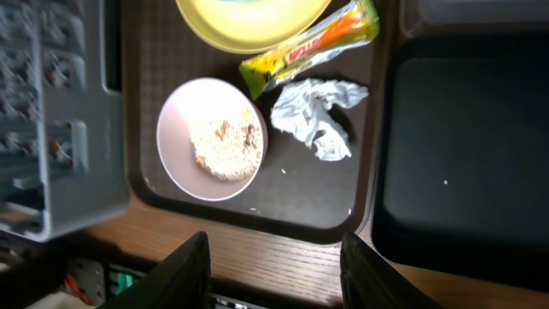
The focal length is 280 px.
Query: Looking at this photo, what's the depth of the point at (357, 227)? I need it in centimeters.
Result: 27.3 cm
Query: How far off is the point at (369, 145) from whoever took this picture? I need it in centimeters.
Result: 26.4 cm
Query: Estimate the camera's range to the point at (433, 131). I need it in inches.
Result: 9.7 in
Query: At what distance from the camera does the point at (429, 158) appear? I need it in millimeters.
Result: 251 mm
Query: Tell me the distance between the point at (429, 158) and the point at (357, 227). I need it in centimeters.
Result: 9.2 cm
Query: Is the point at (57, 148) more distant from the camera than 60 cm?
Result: No
